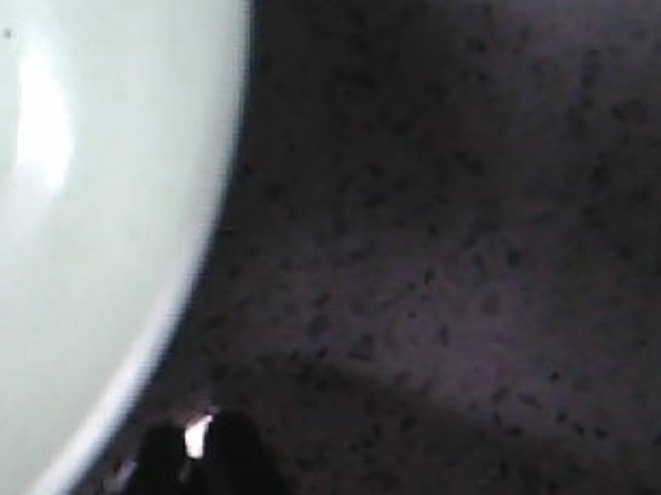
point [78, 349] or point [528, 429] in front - Point [78, 349].
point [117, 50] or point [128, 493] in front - Point [128, 493].
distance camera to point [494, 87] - 14.5 cm.
